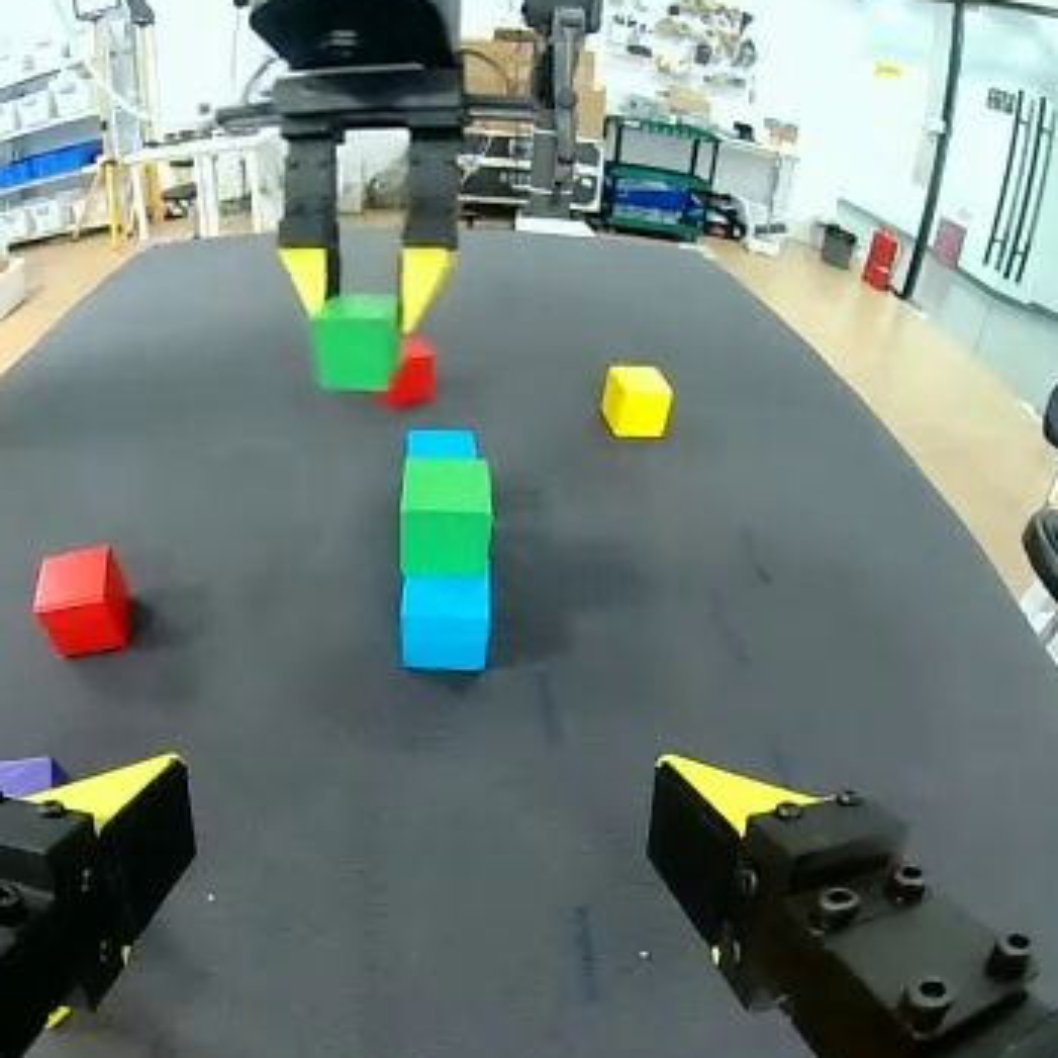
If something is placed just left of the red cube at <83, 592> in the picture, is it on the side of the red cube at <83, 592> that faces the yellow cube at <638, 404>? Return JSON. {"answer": "no"}
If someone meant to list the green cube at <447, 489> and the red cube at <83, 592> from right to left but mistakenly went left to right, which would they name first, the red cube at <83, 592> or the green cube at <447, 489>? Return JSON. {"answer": "the red cube"}
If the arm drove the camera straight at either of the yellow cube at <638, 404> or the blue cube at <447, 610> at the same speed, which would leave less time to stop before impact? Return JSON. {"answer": "the blue cube"}
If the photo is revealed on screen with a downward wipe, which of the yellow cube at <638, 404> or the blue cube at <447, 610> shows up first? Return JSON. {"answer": "the yellow cube"}
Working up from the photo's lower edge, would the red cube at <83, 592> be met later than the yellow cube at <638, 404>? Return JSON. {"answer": "no"}
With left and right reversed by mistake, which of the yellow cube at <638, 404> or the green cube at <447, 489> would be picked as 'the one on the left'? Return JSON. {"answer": "the yellow cube"}
